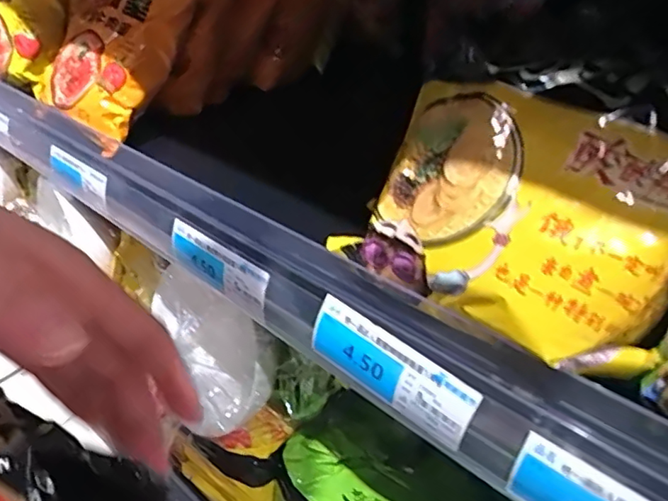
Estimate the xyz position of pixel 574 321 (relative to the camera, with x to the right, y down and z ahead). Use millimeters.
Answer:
(91, 28, 230)

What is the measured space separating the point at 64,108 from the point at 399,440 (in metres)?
0.395

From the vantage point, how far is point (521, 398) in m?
0.259

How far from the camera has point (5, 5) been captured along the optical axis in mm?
500

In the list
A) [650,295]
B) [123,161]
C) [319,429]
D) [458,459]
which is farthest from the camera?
[319,429]

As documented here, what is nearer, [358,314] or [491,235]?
[491,235]

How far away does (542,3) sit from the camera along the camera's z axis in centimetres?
43.7

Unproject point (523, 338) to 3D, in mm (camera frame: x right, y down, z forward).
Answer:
(75, 36, 238)

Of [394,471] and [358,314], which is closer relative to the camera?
[358,314]

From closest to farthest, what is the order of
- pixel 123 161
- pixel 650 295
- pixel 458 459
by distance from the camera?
pixel 650 295 < pixel 458 459 < pixel 123 161

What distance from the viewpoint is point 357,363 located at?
30.6 cm

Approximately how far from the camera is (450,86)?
0.286 meters

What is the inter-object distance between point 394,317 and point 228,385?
0.181m

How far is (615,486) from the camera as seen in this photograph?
237mm

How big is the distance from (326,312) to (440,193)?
0.093 metres

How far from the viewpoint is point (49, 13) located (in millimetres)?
505

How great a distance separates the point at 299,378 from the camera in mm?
436

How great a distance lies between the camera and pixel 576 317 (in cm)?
23.0

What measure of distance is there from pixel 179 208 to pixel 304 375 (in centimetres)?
16.2

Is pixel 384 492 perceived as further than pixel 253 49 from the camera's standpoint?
No

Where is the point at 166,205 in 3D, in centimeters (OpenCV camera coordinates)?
(-12.2, -3.2, 39.5)

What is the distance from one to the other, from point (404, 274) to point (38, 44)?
0.443m
